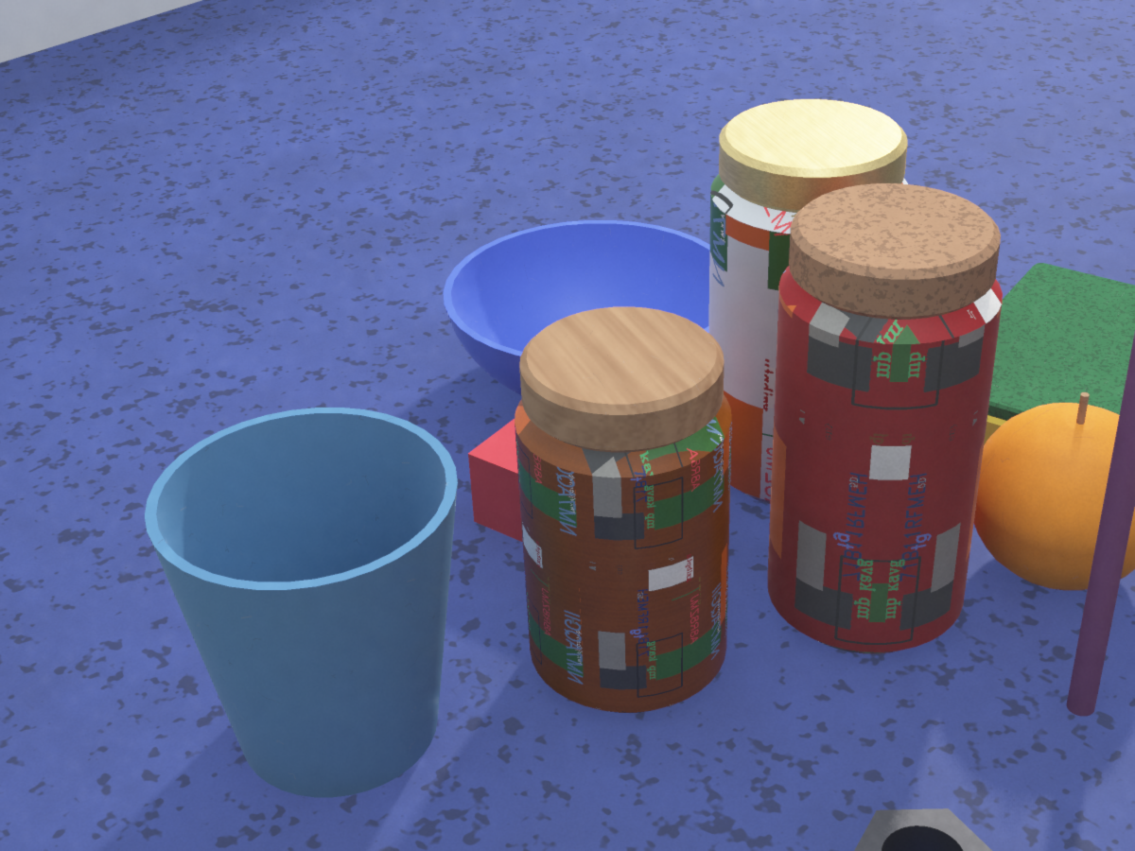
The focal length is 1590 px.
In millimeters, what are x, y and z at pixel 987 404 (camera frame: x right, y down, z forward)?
(120, -6, 451)

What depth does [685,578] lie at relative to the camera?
43.9 centimetres

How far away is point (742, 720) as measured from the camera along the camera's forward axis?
465 mm

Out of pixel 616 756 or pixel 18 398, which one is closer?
pixel 616 756

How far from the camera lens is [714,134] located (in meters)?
0.823

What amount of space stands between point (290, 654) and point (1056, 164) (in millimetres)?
519

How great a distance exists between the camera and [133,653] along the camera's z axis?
49.9 cm

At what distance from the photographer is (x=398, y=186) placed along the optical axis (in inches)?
30.86

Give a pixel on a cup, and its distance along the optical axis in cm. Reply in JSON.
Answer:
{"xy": [329, 642], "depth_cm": 40.3}

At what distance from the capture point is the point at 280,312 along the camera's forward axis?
0.681m

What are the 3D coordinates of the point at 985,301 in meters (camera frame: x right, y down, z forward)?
(0.113, -0.034, 0.430)

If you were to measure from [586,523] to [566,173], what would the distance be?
395 millimetres

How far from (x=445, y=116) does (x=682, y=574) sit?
478 mm

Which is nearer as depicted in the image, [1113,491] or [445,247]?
[1113,491]

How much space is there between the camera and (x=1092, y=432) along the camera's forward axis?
0.483 m

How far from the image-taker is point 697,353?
42.7 centimetres

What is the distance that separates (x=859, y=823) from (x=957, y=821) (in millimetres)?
32

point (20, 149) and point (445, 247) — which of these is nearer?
point (445, 247)
